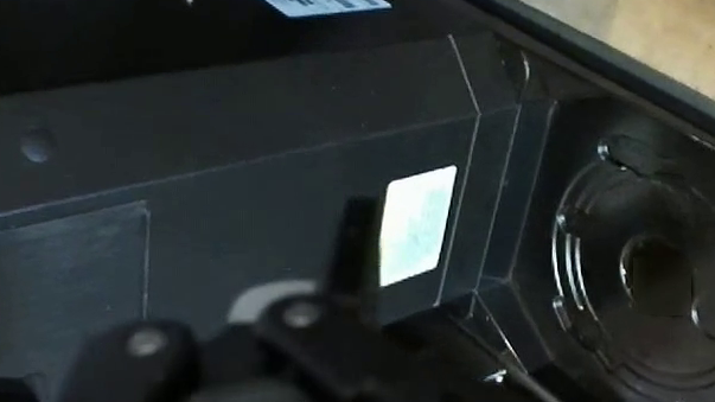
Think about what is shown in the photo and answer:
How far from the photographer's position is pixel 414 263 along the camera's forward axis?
55.3 cm

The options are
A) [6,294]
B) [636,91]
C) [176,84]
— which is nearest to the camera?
[6,294]

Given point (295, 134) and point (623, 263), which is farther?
point (623, 263)

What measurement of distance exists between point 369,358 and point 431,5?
47.4 cm

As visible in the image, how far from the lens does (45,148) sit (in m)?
0.38

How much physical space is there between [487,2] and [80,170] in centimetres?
30.3

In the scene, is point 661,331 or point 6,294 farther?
point 661,331

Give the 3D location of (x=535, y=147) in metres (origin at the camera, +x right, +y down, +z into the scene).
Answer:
(0.117, -0.035, 0.561)

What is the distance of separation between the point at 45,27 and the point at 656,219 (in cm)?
35.1

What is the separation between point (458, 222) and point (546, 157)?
0.07 metres

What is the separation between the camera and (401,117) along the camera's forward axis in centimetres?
48.2

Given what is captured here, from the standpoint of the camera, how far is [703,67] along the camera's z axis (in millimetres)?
460

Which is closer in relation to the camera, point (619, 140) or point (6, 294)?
point (6, 294)

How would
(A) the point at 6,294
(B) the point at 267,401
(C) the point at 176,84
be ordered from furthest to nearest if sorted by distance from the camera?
(C) the point at 176,84 → (A) the point at 6,294 → (B) the point at 267,401

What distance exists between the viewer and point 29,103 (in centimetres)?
38.6

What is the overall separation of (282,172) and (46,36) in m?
0.13

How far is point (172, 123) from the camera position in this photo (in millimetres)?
414

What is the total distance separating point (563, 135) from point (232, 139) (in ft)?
0.75

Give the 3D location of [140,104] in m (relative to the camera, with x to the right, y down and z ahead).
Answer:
(-0.098, -0.045, 0.410)

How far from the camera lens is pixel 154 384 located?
10.4 centimetres

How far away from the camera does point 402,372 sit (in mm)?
97

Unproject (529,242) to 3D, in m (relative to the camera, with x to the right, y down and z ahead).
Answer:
(0.121, 0.029, 0.602)

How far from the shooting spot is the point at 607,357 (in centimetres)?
56.9
